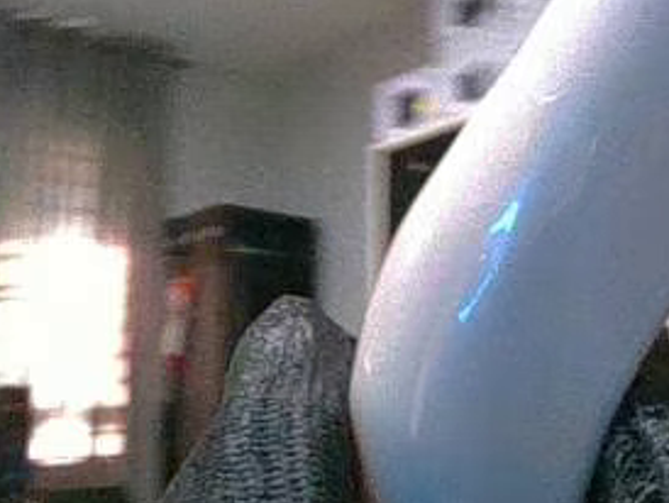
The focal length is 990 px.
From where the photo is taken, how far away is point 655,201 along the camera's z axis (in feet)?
0.237

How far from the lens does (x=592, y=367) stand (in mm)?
71

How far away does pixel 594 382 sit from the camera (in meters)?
0.071

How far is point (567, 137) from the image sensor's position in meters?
0.073

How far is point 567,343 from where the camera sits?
0.071 m

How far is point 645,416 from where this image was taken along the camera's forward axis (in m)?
0.071

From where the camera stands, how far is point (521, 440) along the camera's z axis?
7.1cm

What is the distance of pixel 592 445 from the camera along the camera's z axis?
0.234 ft
